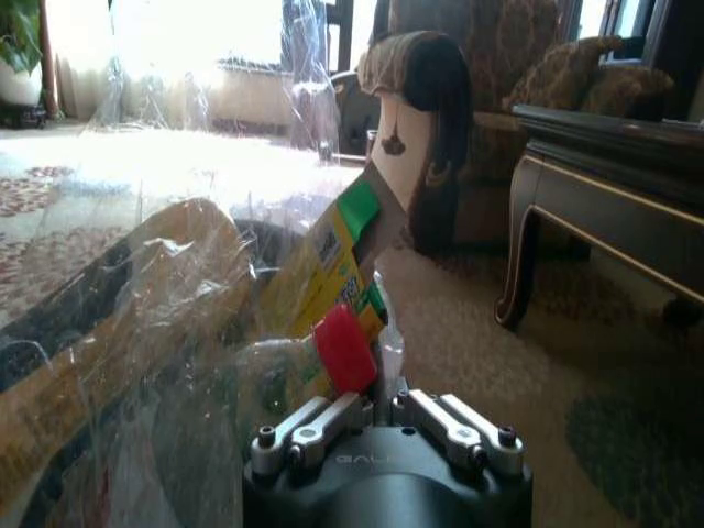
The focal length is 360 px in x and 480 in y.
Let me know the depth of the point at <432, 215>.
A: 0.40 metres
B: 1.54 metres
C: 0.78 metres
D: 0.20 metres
B
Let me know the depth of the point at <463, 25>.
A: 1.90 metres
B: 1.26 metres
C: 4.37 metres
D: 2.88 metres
A
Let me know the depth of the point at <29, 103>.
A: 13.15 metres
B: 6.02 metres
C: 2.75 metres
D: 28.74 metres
C
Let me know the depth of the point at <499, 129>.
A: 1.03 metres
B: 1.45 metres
B
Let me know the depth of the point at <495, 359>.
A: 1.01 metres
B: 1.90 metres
A
